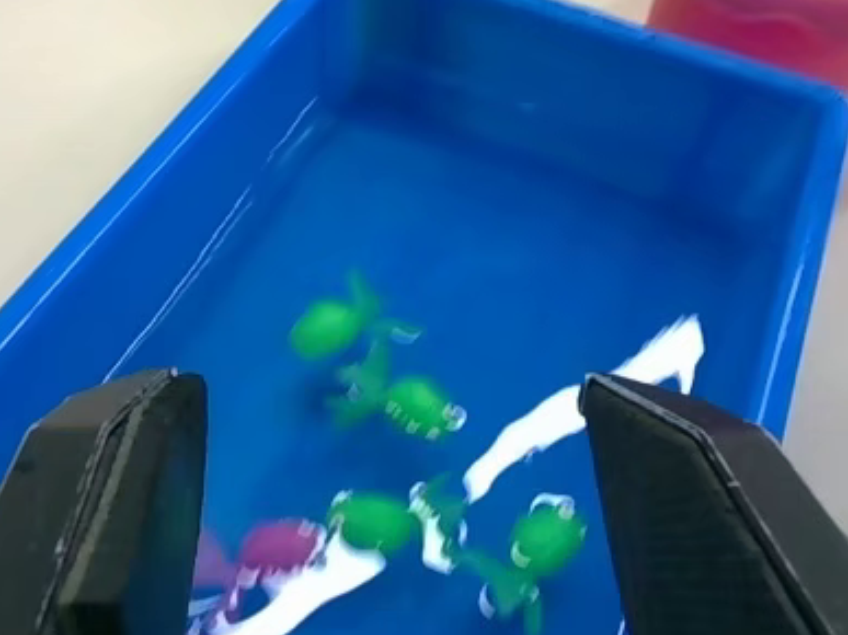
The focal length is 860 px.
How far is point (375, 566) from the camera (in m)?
0.227
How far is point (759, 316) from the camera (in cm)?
24.3
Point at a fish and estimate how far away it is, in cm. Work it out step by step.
Location: (375, 520)
Edges: (331, 510), (409, 534)
Apparent size = √((409 - 331)² + (534 - 510)²) = 82 px
Real size ≈ 2.2 cm
Depth = focal length × real size / apparent size = 860 × 2.2 / 82 = 23.1 cm
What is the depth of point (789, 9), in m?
0.302
